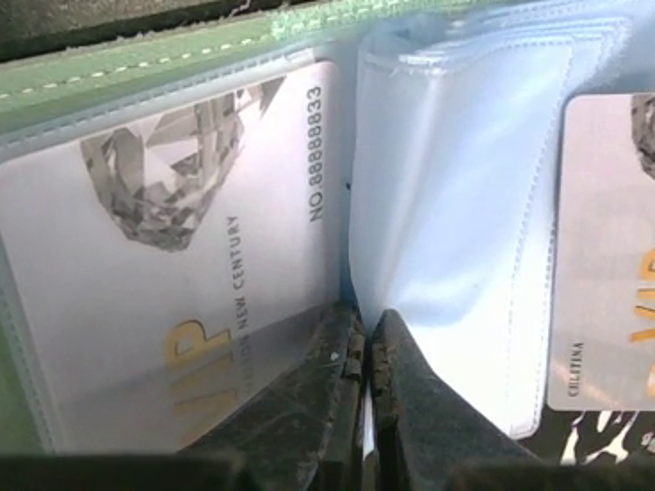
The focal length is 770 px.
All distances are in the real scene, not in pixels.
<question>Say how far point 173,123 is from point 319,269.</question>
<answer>They're about 4.1 cm apart.</answer>
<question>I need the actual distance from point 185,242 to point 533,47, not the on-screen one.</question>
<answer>~6.9 cm</answer>
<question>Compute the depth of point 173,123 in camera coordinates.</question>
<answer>The camera is 11.1 cm from point 173,123.</answer>
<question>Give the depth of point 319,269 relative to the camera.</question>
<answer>13.9 cm or so.</answer>
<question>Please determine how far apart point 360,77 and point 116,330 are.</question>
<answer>I'd say 5.5 cm.</answer>
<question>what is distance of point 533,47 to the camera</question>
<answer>Close to 13.3 cm.</answer>
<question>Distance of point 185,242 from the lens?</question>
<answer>About 12.1 cm from the camera.</answer>
